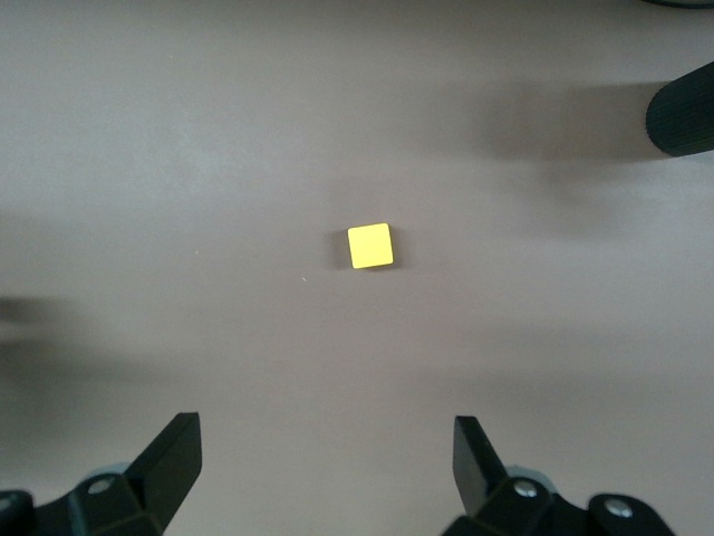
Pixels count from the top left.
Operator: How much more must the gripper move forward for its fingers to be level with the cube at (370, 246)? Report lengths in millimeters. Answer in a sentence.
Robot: Projected onto the approach axis, the distance from the fingertips to the cube at (370, 246) comes to 371 mm.
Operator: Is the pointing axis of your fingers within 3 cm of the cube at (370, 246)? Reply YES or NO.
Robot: NO
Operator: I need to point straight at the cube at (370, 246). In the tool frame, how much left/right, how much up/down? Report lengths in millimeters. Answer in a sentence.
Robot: In the gripper's frame, pointing the fingers straight at the cube at (370, 246) calls for a shift of 28 mm right and 46 mm up.
